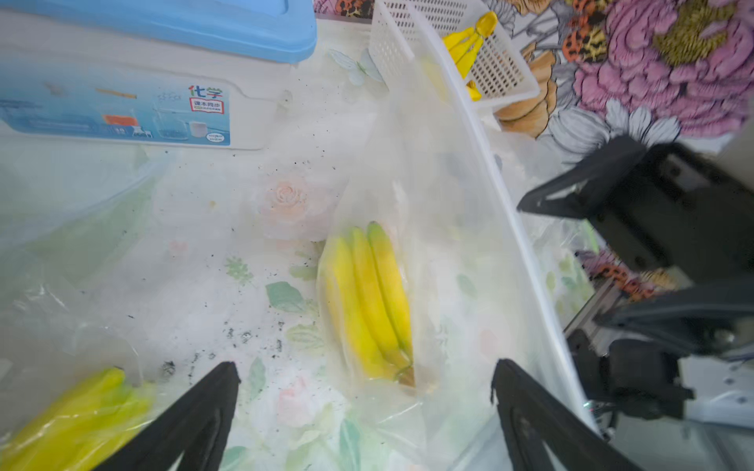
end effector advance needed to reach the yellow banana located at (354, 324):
165 millimeters
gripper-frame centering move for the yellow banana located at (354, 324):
17 millimeters left, then 146 millimeters down
